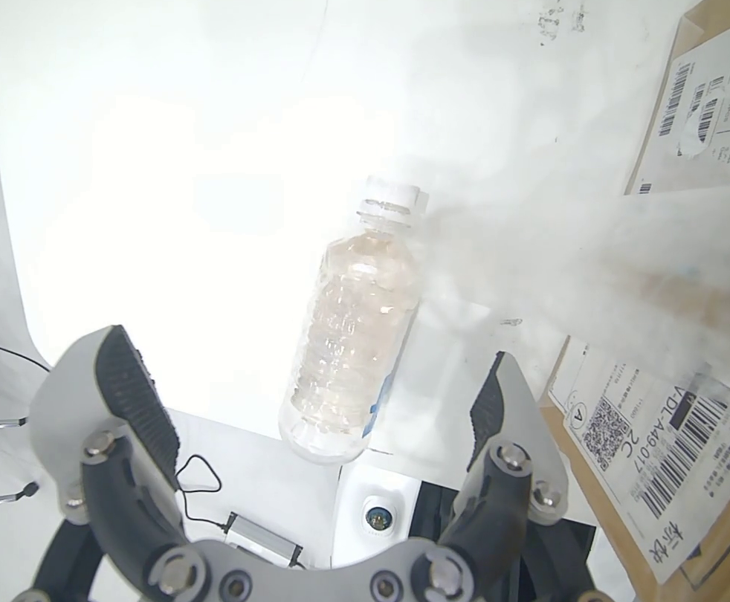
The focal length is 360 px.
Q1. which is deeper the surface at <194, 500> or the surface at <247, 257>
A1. surface at <194, 500>

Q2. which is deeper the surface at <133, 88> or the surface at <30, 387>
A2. surface at <30, 387>

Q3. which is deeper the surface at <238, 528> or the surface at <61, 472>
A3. surface at <238, 528>

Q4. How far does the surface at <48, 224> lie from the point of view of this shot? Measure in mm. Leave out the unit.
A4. 275

